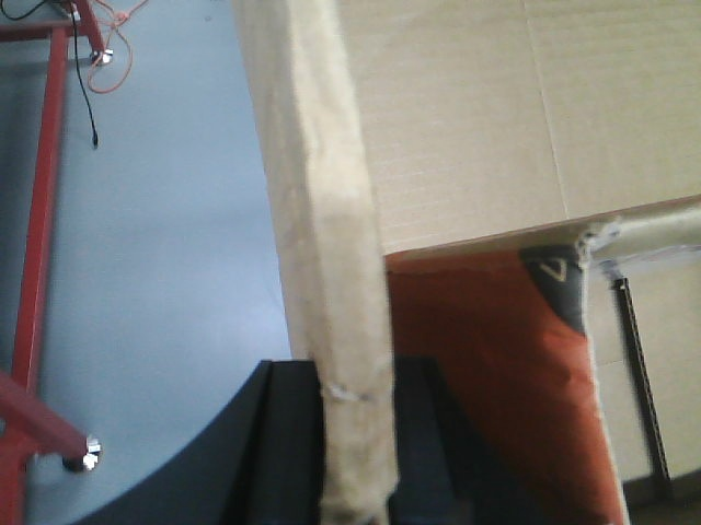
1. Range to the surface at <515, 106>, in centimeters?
Around 29.3 centimeters
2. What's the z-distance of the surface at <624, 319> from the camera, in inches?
Around 11.2 inches
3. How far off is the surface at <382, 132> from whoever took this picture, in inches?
Around 10.8 inches
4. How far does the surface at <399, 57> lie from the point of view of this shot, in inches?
Around 11.1 inches
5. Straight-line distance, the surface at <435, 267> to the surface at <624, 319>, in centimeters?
Around 16.8 centimeters
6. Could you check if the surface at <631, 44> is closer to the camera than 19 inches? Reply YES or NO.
YES
